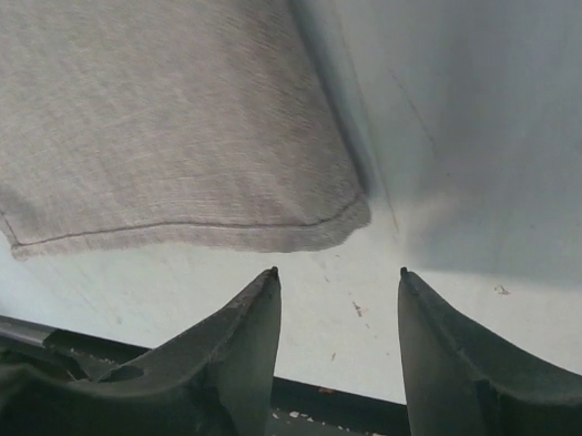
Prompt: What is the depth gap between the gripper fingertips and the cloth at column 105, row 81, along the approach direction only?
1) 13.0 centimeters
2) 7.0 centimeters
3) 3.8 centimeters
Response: 2

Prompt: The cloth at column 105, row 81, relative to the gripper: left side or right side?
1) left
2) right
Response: 1

